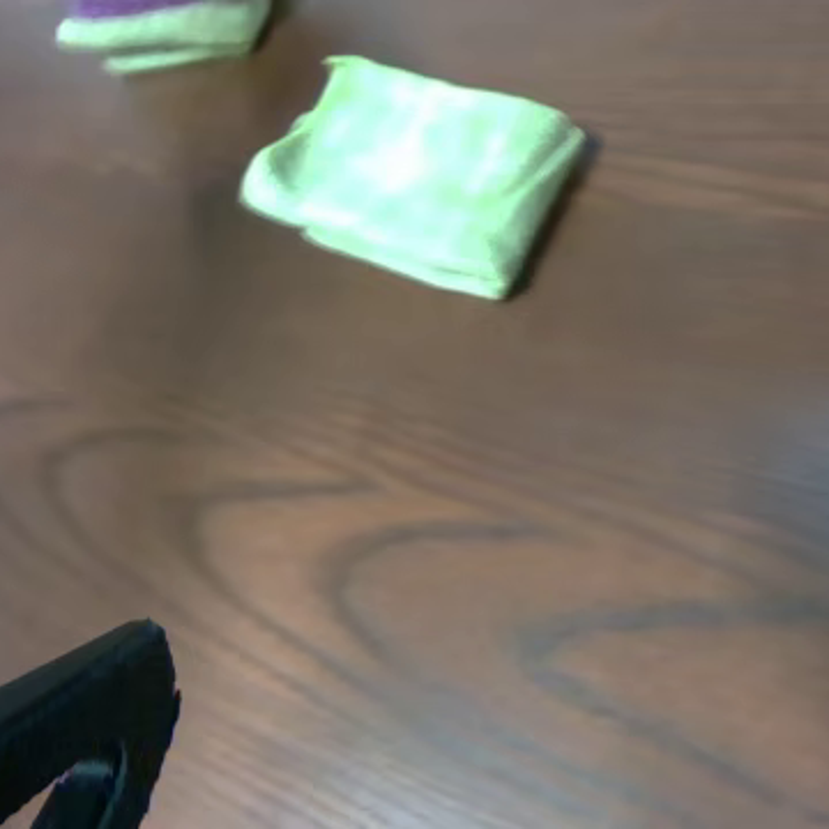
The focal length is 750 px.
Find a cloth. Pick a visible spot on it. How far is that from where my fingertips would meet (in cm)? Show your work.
Where the fingertips would meet: at (526, 685), depth ≈ 9.5 cm
Cloth: at (413, 173), depth ≈ 38.7 cm
Ahead = object depth - fingertip depth = 38.7 - 9.5 = 29.2 cm
Right of the fingertips ≈ -5.9 cm
Down from the fingertips ≈ -15.8 cm
Distance = √(ahead² + right² + down²) = √(29.2² + (-5.9)² + (-15.8)²) = 33.7 cm
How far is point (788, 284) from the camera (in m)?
0.335
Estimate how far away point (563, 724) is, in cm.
27.0
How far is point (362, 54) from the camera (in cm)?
53.7
